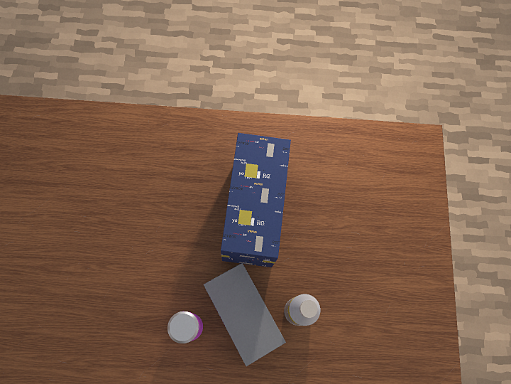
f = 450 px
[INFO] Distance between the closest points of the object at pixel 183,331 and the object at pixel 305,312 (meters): 0.165
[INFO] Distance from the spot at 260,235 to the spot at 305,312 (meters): 0.157
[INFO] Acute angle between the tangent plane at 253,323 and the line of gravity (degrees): 90
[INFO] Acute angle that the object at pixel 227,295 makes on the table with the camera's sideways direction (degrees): 61
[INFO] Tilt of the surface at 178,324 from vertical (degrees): 90
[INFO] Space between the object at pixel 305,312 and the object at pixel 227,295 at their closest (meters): 0.028
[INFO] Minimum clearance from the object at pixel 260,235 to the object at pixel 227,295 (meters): 0.005
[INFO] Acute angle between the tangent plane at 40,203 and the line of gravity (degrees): 90
